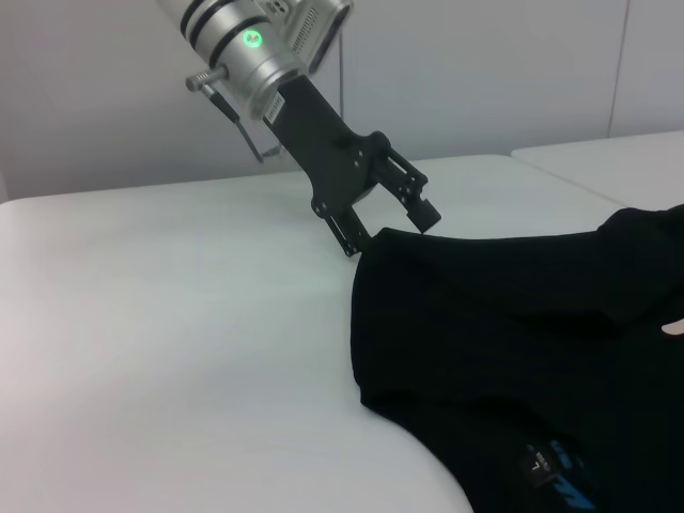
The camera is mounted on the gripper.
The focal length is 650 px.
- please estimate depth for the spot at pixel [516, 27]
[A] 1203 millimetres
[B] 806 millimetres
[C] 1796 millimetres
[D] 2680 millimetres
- B
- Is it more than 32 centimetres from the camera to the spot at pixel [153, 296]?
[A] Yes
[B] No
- A
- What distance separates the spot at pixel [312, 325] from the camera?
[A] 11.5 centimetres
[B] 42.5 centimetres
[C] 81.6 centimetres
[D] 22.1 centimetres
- B
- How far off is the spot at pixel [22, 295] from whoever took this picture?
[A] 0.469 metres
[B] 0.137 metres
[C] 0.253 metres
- A
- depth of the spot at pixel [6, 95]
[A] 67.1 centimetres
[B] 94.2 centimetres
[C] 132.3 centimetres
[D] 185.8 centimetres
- A
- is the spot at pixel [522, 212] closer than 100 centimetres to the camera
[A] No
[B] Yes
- B
